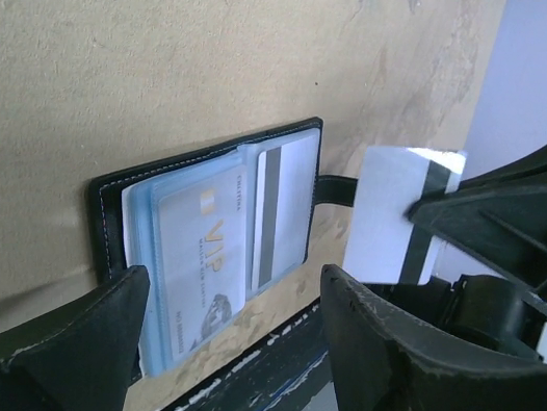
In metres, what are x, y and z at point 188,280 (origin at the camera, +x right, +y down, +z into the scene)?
(-0.038, 0.034, 0.181)

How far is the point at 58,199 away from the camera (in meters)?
0.133

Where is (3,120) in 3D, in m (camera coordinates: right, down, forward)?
(-0.078, -0.025, 0.112)

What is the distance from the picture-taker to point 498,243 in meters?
0.226

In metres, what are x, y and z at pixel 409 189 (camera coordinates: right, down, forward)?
(0.071, -0.008, 0.216)

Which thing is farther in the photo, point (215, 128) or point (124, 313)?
point (215, 128)

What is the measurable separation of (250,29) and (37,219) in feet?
0.393

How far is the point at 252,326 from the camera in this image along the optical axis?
269 millimetres

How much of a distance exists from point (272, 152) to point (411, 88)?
0.219 meters

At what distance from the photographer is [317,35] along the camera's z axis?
0.743 ft

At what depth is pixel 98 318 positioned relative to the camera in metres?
0.097

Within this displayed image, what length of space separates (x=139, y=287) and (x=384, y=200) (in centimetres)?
13.7

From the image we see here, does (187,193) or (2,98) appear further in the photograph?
(187,193)

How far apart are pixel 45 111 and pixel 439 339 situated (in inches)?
4.86

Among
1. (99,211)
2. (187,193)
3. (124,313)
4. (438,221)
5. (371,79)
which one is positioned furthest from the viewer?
(371,79)

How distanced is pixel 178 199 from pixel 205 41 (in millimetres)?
65

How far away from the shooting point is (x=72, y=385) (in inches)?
3.23

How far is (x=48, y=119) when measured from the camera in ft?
0.400

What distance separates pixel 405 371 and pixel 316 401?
1.261 ft

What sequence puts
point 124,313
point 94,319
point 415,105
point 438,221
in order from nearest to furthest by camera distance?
point 94,319 → point 124,313 → point 438,221 → point 415,105

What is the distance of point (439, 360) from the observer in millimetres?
64

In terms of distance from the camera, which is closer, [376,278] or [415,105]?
[376,278]

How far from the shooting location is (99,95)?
0.133m
